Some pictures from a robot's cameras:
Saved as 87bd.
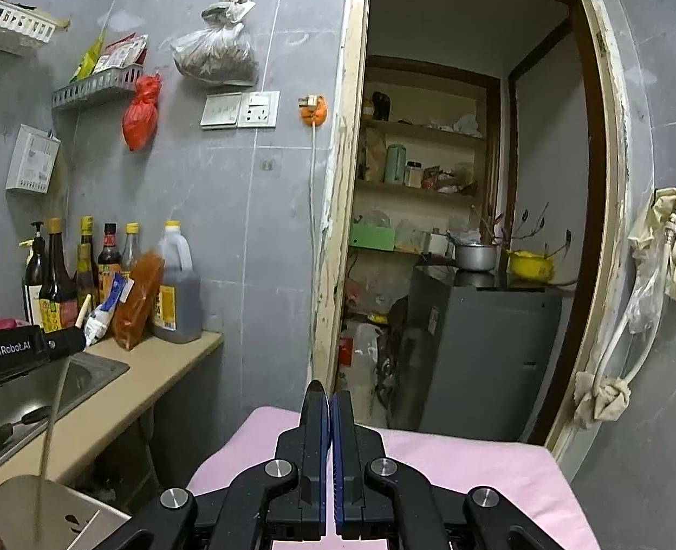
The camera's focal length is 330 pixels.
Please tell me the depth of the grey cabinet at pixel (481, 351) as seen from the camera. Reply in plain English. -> Relative to the camera, the grey cabinet at pixel (481, 351) sits at a depth of 104.3 centimetres.
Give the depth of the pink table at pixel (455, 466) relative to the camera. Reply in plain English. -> From the lens, the pink table at pixel (455, 466) is about 35.2 centimetres away.
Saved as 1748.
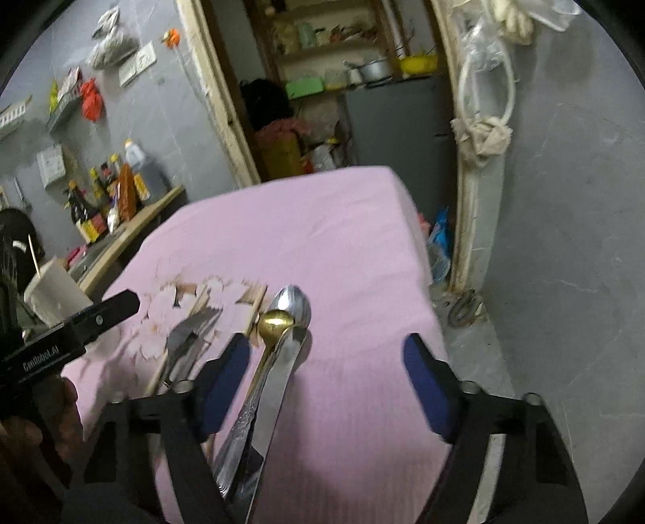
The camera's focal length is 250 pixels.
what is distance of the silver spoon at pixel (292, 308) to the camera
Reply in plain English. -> The camera depth at the silver spoon at pixel (292, 308) is 18.5 centimetres.
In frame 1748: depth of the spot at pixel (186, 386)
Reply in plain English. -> The distance between the lens and the spot at pixel (186, 386) is 6.9 centimetres.
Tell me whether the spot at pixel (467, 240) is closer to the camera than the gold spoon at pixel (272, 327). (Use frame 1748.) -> Nope
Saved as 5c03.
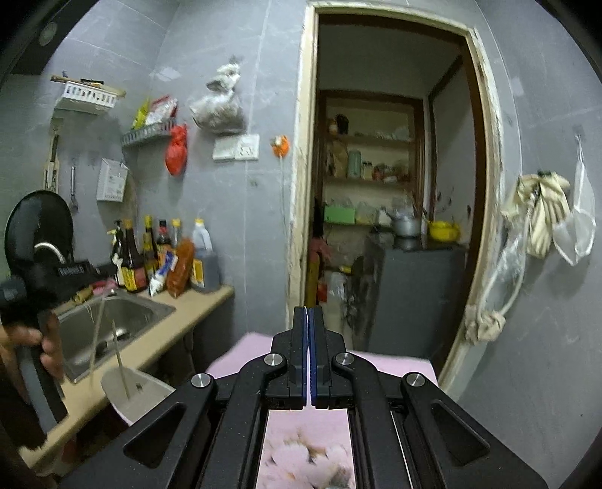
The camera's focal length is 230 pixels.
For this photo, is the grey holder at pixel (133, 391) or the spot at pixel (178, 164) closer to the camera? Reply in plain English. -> Depth-wise, of the grey holder at pixel (133, 391) and the spot at pixel (178, 164), the nearer is the grey holder at pixel (133, 391).
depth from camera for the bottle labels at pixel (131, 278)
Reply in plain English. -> The bottle labels at pixel (131, 278) are at a depth of 64.3 centimetres.
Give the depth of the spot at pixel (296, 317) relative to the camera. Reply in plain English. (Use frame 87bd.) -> Judging by eye, the spot at pixel (296, 317) is 69.7 centimetres from the camera.
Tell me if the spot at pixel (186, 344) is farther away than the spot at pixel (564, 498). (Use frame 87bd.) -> Yep
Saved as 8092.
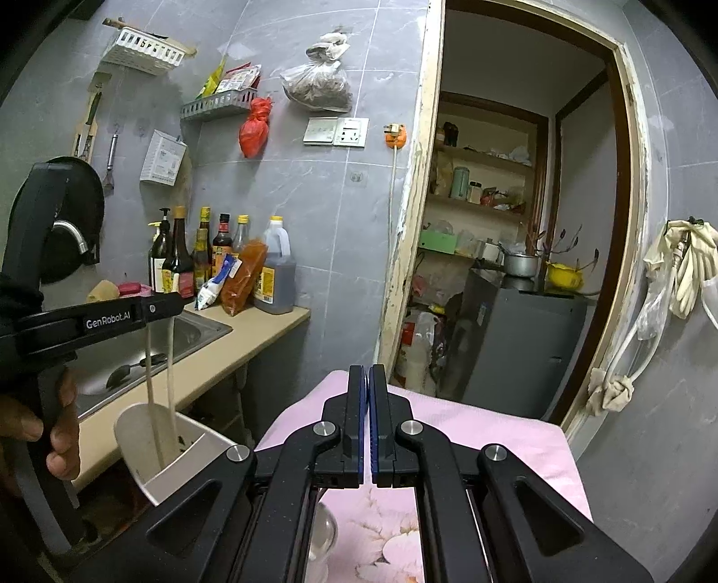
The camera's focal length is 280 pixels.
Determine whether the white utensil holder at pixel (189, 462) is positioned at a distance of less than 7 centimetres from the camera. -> Nope
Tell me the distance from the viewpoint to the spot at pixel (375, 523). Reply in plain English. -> The distance from the camera to the spot at pixel (375, 523) is 21.6 centimetres.
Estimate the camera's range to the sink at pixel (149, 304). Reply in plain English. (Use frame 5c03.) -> In camera coordinates, the sink at pixel (149, 304) has a depth of 61.5 centimetres.
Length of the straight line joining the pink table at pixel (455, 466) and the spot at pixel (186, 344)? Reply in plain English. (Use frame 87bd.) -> The direct distance between the pink table at pixel (455, 466) and the spot at pixel (186, 344) works out to 54.5 centimetres.
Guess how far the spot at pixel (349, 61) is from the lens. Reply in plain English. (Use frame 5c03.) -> The distance between the lens and the spot at pixel (349, 61) is 150.3 centimetres.
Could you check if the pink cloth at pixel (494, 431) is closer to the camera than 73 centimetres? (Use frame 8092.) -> Yep
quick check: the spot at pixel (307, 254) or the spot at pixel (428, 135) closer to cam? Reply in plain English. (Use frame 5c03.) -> Between the spot at pixel (307, 254) and the spot at pixel (428, 135), the lens is nearest to the spot at pixel (307, 254).
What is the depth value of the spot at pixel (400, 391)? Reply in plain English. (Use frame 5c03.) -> Looking through the camera, the spot at pixel (400, 391) is about 6.3 centimetres away.
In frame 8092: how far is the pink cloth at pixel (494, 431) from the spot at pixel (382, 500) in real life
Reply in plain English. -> The actual distance between the spot at pixel (382, 500) and the pink cloth at pixel (494, 431) is close to 23.0 centimetres.
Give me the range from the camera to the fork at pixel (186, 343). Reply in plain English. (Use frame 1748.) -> The fork at pixel (186, 343) lies at roughly 17.2 centimetres from the camera.
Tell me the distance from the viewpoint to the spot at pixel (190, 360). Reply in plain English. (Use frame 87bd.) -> The spot at pixel (190, 360) has a depth from the camera of 56.0 centimetres.
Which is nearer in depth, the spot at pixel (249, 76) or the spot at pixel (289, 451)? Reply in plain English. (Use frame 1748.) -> Comparing the spot at pixel (249, 76) with the spot at pixel (289, 451), the nearer to the camera is the spot at pixel (289, 451).
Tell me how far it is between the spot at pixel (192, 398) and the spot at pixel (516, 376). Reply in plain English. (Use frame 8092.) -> A string stretched from the spot at pixel (192, 398) to the spot at pixel (516, 376) would measure 117.5 centimetres.
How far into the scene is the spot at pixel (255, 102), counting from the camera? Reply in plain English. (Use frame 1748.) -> The spot at pixel (255, 102) appears at a camera distance of 137.4 centimetres.
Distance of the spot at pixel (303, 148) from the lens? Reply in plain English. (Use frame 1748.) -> The spot at pixel (303, 148) lies at roughly 157.4 centimetres from the camera.
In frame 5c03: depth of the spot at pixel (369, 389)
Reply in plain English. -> The camera is separated from the spot at pixel (369, 389) by 6.1 centimetres.
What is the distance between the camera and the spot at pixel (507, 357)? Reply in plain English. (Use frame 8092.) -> The spot at pixel (507, 357) sits 101.9 centimetres from the camera.
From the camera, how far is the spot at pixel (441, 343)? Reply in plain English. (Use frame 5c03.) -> Measured from the camera, the spot at pixel (441, 343) is 112.8 centimetres away.
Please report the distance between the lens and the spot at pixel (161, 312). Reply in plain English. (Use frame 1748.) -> Seen from the camera, the spot at pixel (161, 312) lies at a depth of 22.6 centimetres.
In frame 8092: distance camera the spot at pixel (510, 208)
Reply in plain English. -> The z-distance from the camera to the spot at pixel (510, 208) is 166.6 centimetres.
